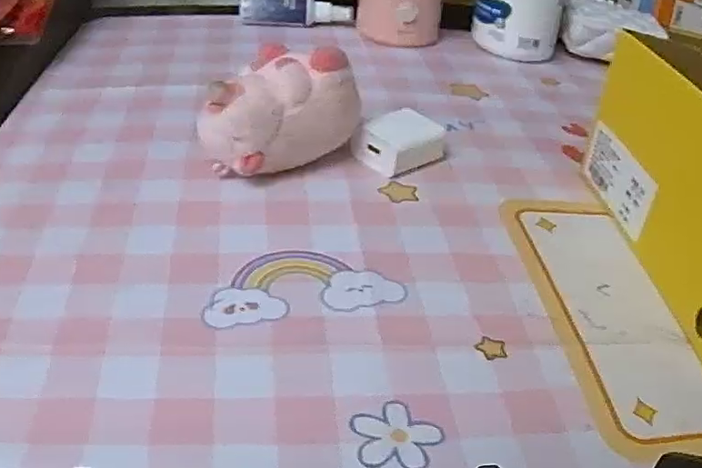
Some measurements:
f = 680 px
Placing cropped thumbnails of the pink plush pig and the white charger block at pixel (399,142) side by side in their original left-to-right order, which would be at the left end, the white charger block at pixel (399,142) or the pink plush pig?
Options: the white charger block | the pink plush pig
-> the pink plush pig
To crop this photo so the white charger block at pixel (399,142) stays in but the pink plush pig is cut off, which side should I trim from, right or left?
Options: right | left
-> left
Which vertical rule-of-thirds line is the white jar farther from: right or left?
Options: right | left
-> left
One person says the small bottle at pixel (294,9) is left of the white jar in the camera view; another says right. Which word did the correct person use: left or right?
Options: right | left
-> left
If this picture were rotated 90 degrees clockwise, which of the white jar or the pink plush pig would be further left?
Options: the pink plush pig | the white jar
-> the pink plush pig
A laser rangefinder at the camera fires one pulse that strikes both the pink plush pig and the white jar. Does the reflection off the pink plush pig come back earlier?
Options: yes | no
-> yes
